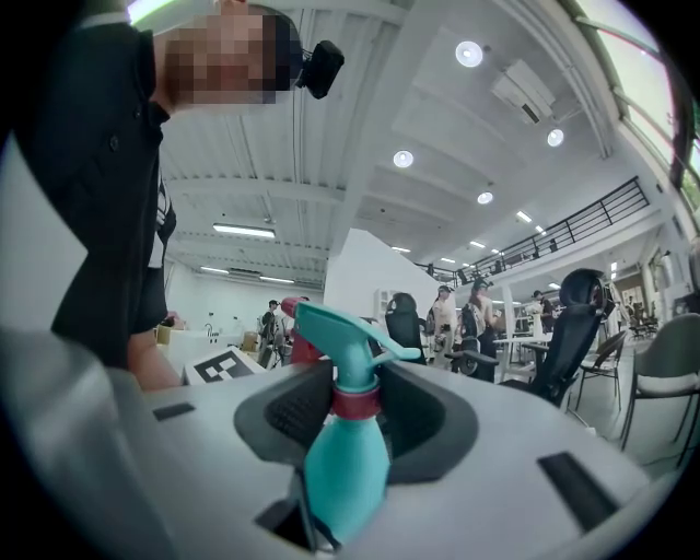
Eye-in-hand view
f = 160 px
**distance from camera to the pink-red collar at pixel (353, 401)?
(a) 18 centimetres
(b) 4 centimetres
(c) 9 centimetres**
(c)

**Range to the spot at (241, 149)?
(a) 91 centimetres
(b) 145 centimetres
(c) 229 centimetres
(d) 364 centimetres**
(b)

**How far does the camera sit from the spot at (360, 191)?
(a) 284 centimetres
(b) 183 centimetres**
(b)

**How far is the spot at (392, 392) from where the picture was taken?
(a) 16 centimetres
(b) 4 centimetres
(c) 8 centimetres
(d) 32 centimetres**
(c)

